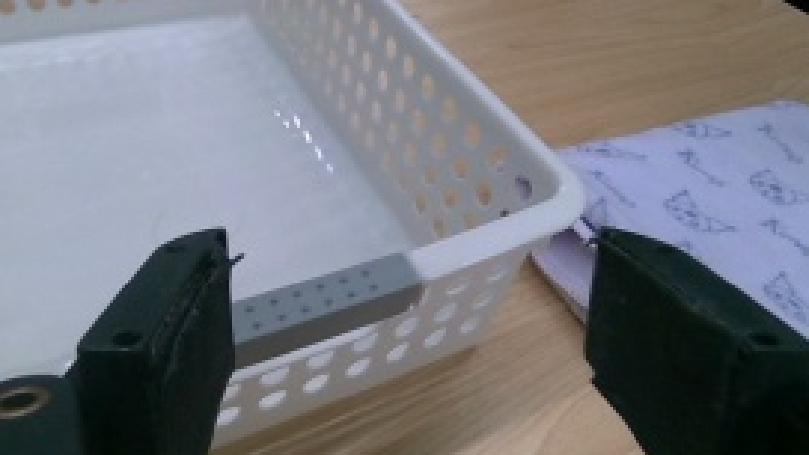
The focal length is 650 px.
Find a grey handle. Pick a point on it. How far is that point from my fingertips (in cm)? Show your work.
Where the fingertips would meet: pixel (397, 281), depth ≈ 11.4 cm
Grey handle: pixel (322, 307), depth ≈ 15.0 cm
Forward = object depth - fingertip depth = 15.0 - 11.4 = 3.6 cm
Right of the fingertips ≈ -1.4 cm
Down from the fingertips ≈ 0.9 cm
Distance = sqrt(forward^2 + right^2 + down^2) = sqrt(3.6^2 + (-1.4)^2 + 0.9^2) = 4.0 cm
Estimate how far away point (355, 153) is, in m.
0.308
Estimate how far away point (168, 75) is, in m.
0.347
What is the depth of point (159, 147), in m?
0.306
